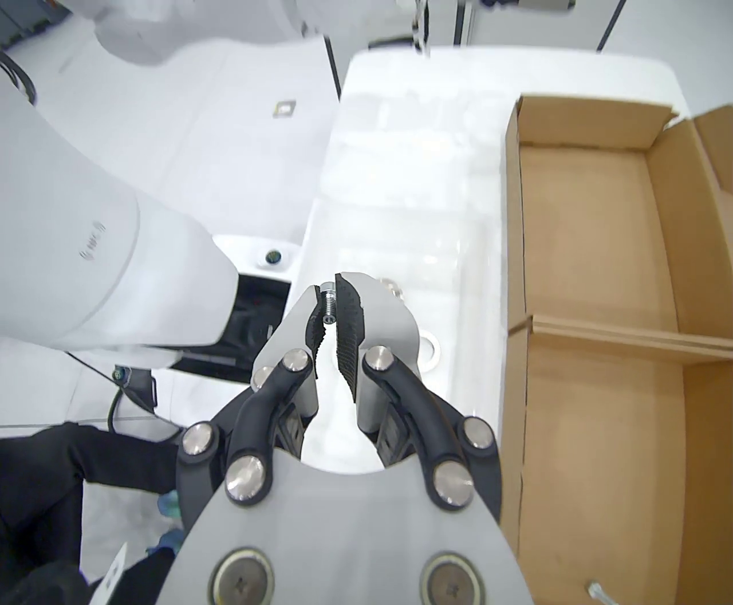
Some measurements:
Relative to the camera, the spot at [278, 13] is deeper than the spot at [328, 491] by 9.9 inches.
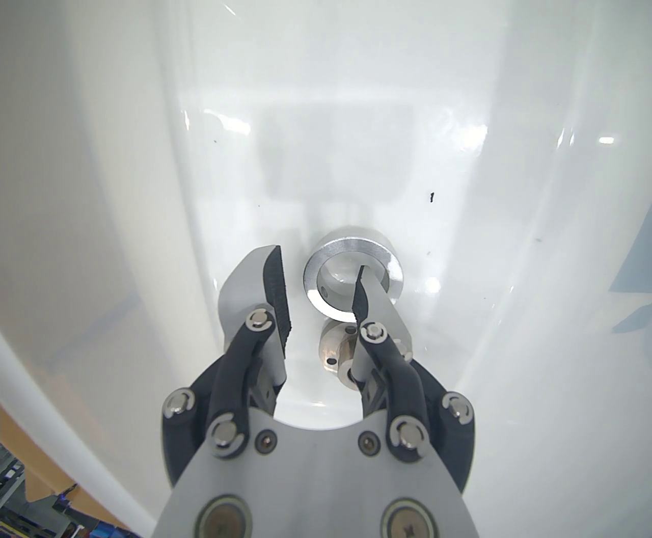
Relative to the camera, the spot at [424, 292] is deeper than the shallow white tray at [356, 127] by 1.3 inches.
